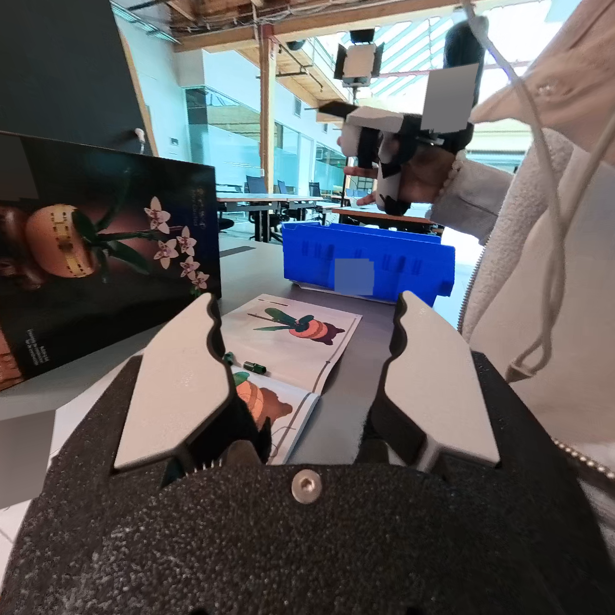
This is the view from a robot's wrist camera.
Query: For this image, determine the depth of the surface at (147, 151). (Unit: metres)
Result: 0.382 m
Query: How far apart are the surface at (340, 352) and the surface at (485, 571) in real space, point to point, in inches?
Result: 10.2 in
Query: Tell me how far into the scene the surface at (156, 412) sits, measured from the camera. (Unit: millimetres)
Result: 68 mm
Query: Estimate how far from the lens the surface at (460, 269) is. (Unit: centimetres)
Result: 71.9 cm
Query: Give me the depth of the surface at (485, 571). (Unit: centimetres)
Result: 4.0 cm
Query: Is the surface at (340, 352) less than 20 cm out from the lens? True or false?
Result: false
